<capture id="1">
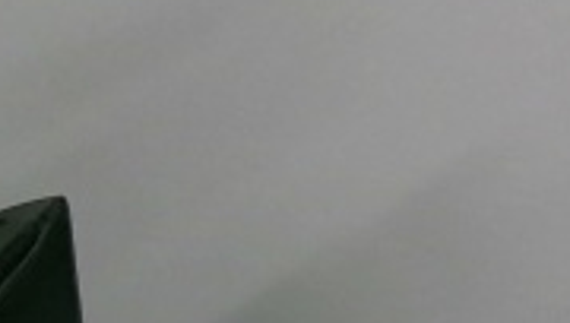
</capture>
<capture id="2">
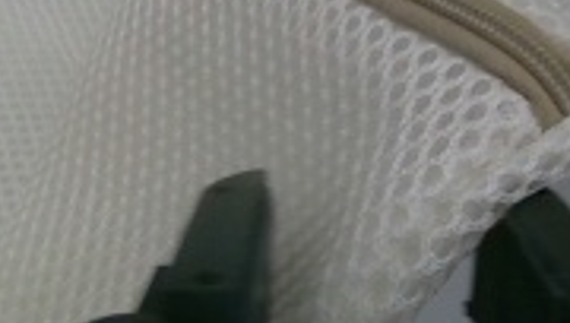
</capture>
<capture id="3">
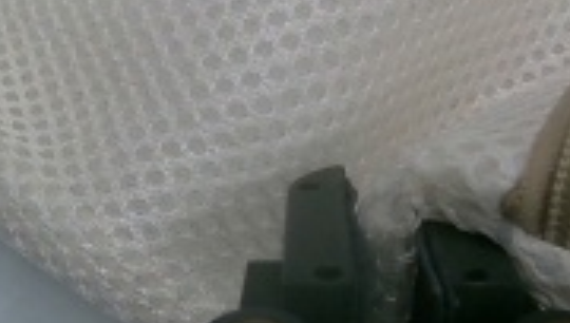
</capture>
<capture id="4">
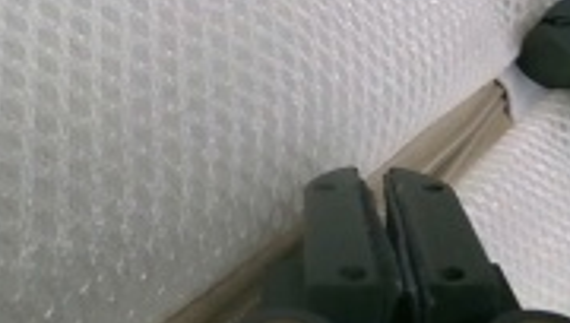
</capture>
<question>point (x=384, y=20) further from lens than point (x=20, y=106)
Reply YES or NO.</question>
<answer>YES</answer>
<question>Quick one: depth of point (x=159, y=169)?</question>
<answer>About 11.2 centimetres.</answer>
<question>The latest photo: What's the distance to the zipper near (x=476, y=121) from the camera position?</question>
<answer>It's roughly 16.2 centimetres from the lens.</answer>
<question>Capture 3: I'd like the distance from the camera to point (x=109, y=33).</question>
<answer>Its depth is about 11.1 centimetres.</answer>
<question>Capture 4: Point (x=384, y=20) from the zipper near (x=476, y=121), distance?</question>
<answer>3.7 centimetres or so.</answer>
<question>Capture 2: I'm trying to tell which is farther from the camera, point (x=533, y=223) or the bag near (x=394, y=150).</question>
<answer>My answer is the bag near (x=394, y=150).</answer>
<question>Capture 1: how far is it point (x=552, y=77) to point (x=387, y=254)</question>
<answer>Around 6.9 centimetres.</answer>
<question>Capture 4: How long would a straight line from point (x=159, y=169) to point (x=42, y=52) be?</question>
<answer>roughly 2.5 centimetres</answer>
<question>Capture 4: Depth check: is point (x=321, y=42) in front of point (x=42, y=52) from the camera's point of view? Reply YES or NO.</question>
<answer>NO</answer>
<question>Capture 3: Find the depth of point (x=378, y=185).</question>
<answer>Roughly 9.9 centimetres.</answer>
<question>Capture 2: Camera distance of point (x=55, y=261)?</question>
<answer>I'd say 15.5 centimetres.</answer>
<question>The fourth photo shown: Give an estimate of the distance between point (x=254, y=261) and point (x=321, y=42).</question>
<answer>I'd say 4.7 centimetres.</answer>
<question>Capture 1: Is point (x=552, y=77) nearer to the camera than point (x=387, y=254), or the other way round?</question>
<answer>Looks like point (x=387, y=254).</answer>
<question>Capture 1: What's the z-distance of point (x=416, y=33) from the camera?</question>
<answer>It's roughly 18.4 centimetres from the lens.</answer>
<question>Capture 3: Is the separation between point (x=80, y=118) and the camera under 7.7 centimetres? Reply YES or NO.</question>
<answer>NO</answer>
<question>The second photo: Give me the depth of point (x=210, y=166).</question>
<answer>14.2 centimetres from the camera.</answer>
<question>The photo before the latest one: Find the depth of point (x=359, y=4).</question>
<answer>Roughly 10.6 centimetres from the viewpoint.</answer>
